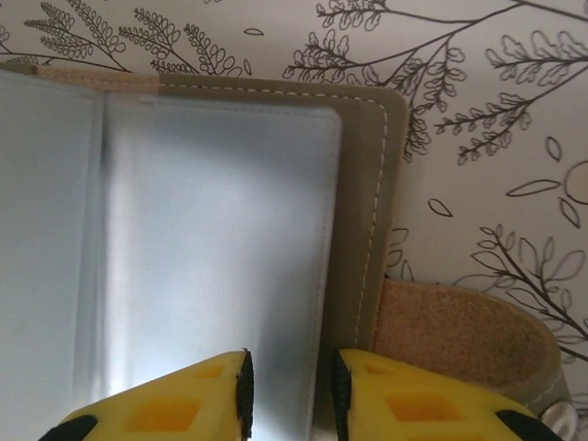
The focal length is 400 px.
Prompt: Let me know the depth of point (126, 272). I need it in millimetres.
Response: 103 mm

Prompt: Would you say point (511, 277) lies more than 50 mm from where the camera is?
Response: Yes

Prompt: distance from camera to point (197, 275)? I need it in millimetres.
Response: 96 mm

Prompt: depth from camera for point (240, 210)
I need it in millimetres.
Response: 88 mm

